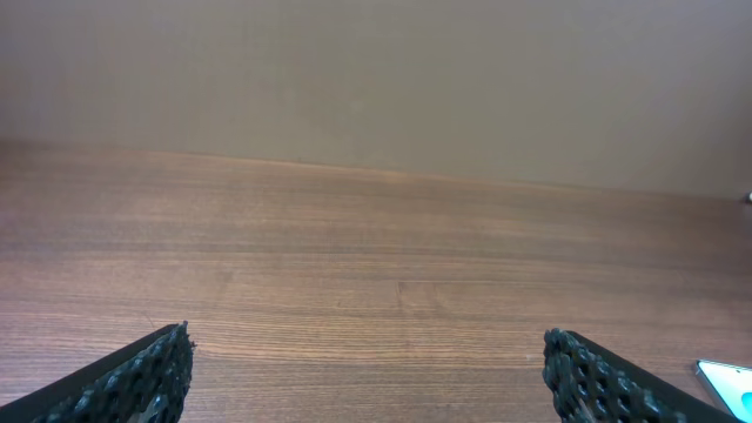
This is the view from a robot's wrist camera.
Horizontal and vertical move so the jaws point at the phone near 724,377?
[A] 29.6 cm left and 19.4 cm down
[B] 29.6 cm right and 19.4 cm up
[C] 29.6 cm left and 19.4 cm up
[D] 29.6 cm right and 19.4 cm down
D
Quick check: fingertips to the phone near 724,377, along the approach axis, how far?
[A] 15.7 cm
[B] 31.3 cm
A
